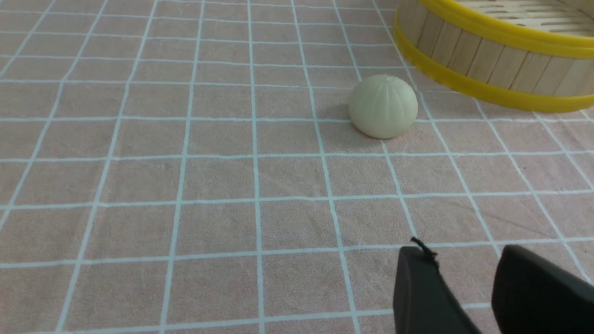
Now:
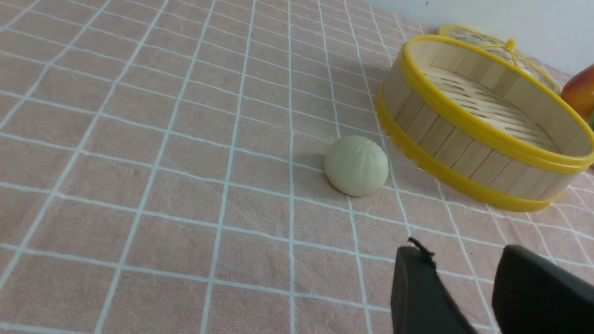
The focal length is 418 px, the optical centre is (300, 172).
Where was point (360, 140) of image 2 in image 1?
[380, 79]
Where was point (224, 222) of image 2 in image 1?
[260, 195]
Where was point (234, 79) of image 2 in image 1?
[242, 49]
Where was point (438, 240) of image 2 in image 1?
[486, 161]
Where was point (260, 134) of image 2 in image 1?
[278, 98]
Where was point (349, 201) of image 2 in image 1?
[382, 145]
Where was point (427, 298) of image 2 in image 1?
on the gripper
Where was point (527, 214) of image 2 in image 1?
[582, 112]
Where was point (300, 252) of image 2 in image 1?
[342, 207]
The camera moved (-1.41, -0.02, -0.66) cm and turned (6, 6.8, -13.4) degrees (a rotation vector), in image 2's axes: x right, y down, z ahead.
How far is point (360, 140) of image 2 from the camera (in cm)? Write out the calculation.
Match in image 1: (380, 79)
Lens distortion: small
Without the rotation = (380, 79) rotated by (-6, -6.8, 13.4) degrees = (343, 140)
Parallax in x = 343 - 360 = -17 px
Pixels from centre = 343 - 300 = 43 px
Depth = (focal length * move right - pixels from centre * move ahead) / parallax = (418 * (-1.41) - 43 * (-0.66)) / (-17) = (-589.38 - (-28.38)) / (-17) = -561 / (-17) = 33.0 cm
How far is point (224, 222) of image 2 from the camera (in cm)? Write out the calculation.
Match in image 1: (260, 195)
Lens distortion: small
Without the rotation = (260, 195) rotated by (-6, -6.8, 13.4) degrees = (199, 224)
Parallax in x = 199 - 224 = -25 px
Pixels from centre = 199 - 300 = -101 px
Depth = (focal length * move right - pixels from centre * move ahead) / parallax = (418 * (-1.41) - (-101) * (-0.66)) / (-25) = (-589.38 - 66.66) / (-25) = -656.04 / (-25) = 26.2 cm
